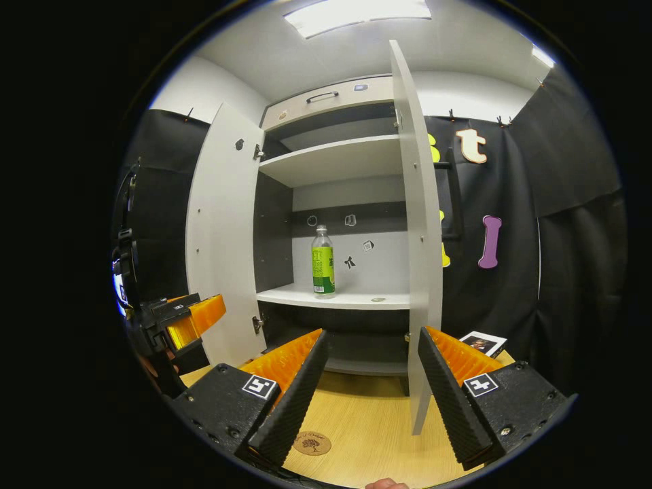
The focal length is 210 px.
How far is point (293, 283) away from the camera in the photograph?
847 mm

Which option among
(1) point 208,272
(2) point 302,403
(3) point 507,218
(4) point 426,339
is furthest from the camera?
(3) point 507,218

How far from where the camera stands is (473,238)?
29.45 inches

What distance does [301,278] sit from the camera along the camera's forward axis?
851 millimetres

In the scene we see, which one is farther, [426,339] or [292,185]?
[292,185]

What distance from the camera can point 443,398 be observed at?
6.1 centimetres

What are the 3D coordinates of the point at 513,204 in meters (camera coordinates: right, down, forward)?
(0.907, -0.268, 0.674)

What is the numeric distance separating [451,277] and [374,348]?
0.514m

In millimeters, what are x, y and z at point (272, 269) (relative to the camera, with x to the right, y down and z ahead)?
(-196, 97, 723)

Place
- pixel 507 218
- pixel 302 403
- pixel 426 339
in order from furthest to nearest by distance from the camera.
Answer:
pixel 507 218 → pixel 426 339 → pixel 302 403

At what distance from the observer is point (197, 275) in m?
0.421

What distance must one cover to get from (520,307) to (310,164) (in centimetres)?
122.1

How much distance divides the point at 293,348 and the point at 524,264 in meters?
1.118

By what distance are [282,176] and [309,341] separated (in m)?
0.702

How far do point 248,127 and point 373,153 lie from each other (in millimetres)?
439

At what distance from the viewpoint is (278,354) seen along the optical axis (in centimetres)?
11.2

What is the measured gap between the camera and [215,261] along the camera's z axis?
0.482 m

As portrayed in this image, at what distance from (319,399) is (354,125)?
0.955m

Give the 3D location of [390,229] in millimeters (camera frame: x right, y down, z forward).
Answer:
(234, -63, 728)

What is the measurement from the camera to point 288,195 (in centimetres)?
81.5

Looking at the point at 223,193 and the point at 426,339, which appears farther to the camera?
the point at 223,193

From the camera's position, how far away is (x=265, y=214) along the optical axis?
694mm
